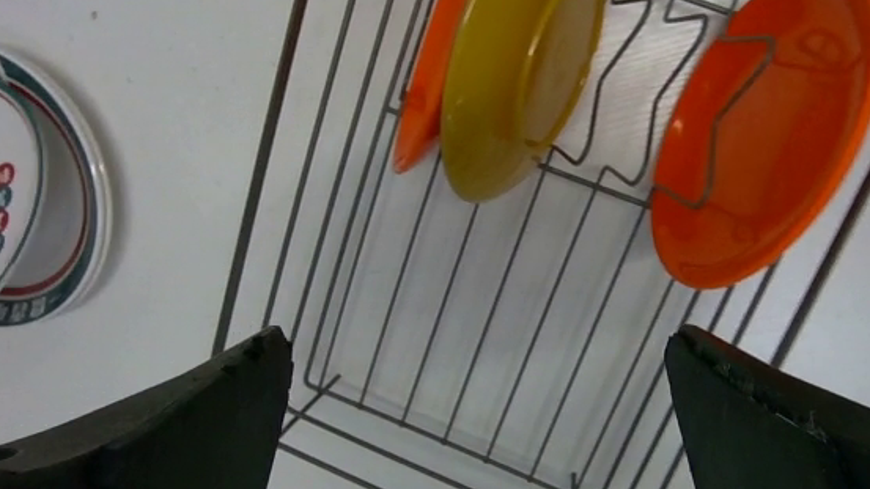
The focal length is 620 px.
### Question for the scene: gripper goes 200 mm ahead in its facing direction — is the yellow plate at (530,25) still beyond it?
no

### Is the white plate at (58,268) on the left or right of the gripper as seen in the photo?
left

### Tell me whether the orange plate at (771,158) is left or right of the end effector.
right

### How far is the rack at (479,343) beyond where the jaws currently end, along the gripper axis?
136 mm

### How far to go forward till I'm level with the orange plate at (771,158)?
109 mm

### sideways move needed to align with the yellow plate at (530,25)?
21 mm right

